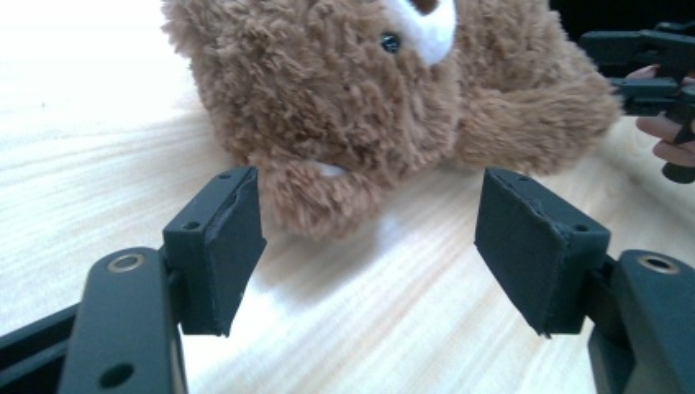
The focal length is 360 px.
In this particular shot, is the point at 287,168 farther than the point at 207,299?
Yes

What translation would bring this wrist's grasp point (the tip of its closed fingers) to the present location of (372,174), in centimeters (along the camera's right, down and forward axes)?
(0.7, -0.6, 6.5)

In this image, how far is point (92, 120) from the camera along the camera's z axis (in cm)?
19.6

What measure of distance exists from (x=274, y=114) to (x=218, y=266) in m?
0.10

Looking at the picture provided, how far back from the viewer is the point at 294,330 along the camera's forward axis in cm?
16.5

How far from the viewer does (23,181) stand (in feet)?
0.54

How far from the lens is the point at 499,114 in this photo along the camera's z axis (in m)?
0.22

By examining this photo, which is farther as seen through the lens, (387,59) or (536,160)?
(536,160)

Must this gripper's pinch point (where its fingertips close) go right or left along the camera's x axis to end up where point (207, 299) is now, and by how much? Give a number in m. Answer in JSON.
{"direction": "left", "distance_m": 0.035}

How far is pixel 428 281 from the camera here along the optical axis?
0.20m

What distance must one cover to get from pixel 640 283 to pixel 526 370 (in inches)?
6.21

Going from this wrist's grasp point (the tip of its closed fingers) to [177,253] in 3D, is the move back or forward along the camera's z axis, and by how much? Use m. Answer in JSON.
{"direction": "back", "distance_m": 0.035}

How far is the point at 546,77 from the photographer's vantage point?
220 mm

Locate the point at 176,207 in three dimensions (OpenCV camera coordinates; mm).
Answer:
(-88, 5, 182)

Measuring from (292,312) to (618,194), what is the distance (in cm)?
31.3

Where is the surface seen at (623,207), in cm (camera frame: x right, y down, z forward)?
(24.0, 0.9, 30.7)

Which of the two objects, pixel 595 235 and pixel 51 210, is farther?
pixel 51 210

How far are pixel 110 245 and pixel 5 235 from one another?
39mm

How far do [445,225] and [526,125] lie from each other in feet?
0.26

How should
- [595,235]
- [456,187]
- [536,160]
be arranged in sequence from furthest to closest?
1. [456,187]
2. [536,160]
3. [595,235]

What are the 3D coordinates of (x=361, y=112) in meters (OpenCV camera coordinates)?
(0.006, -0.038, 0.161)

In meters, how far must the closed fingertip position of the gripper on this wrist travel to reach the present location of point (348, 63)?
0.07

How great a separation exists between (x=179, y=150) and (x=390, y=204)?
0.427 ft

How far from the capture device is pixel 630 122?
0.42 metres

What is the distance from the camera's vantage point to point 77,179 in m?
0.17

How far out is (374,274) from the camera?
195mm

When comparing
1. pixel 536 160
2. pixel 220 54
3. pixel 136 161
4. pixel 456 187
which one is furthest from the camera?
pixel 456 187
